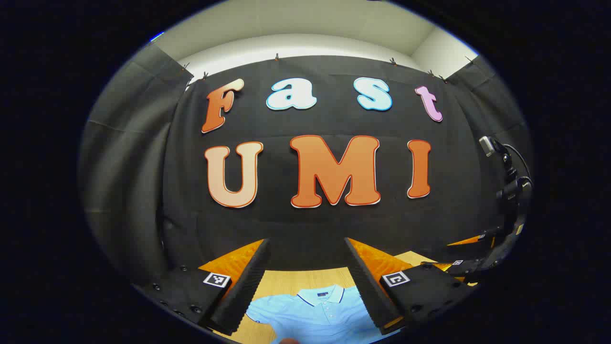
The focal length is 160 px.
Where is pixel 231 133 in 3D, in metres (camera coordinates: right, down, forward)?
(-0.354, -0.230, 0.646)

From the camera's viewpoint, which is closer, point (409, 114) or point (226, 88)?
point (409, 114)

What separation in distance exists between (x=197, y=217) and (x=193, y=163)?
322 mm

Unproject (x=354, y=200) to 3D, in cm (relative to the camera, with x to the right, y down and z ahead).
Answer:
(20.2, 11.8, 58.9)

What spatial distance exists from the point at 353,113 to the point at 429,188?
0.575m

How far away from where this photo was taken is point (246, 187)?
609 millimetres

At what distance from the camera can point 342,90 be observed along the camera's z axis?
0.621 m

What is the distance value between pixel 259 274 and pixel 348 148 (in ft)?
1.895

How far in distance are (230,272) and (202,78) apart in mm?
1330

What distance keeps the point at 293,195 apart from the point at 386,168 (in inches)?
16.25

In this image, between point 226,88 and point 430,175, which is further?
point 226,88

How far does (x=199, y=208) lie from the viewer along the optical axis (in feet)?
2.008

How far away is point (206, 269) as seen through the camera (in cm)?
7.5

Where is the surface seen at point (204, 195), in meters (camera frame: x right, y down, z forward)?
(-0.491, 0.110, 0.620)

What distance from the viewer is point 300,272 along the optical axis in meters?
0.601

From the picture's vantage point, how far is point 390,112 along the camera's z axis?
602 millimetres

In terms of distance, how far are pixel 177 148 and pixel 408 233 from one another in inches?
53.37

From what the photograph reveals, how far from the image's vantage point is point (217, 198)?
615 mm

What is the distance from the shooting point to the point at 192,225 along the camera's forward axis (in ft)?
1.948

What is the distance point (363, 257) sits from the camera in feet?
0.352

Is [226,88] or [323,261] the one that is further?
[226,88]
